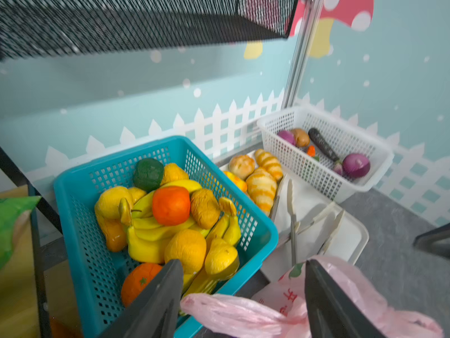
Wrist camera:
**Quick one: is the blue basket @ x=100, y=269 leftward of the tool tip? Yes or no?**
yes

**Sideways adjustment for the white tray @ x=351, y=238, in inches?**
10.3 inches to the right

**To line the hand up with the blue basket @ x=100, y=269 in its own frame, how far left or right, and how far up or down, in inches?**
8.2 inches to the left, then 6.8 inches down

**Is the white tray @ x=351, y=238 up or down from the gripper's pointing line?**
down

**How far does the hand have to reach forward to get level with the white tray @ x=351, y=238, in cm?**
25.7 centimeters

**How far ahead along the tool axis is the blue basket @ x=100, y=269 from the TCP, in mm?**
127 millimeters

